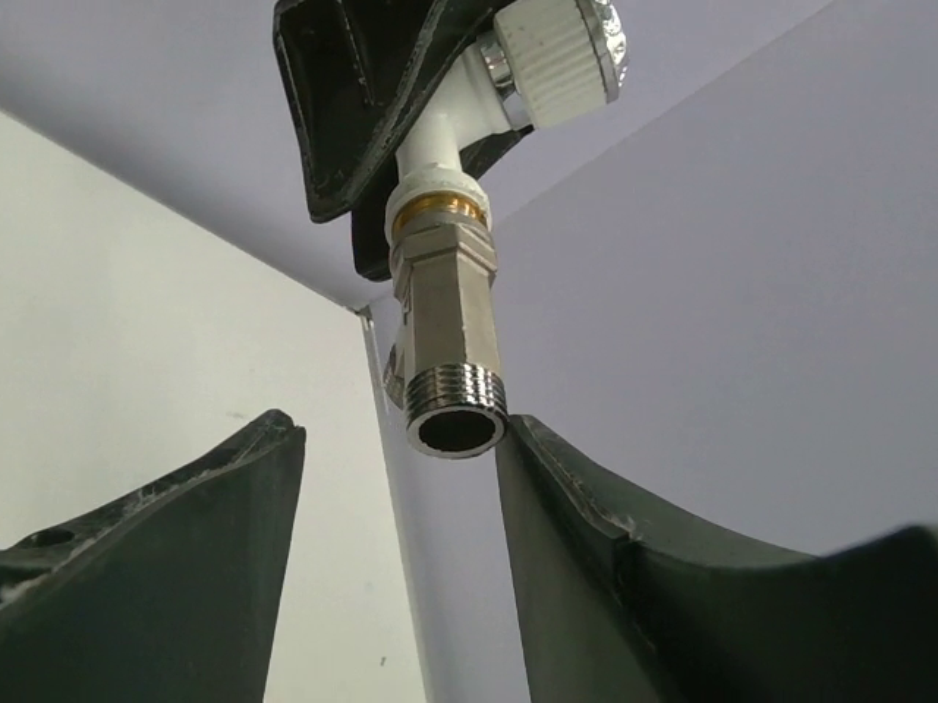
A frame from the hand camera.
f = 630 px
| the fitting at (x=446, y=264) offset from gripper (L/R) (millimetres) | right: 11 |
| fingertips to the fitting at (x=446, y=264) along approach axis (millimetres) | 28 |
